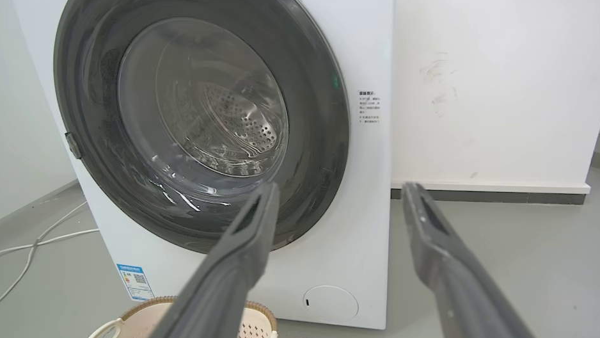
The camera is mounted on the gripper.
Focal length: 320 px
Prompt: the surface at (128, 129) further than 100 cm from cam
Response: No

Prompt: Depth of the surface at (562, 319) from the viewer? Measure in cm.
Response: 62.1 cm

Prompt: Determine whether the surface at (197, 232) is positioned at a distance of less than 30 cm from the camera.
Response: No

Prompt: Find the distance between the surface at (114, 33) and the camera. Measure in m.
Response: 0.501 m

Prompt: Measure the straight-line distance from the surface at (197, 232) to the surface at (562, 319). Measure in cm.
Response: 79.5 cm

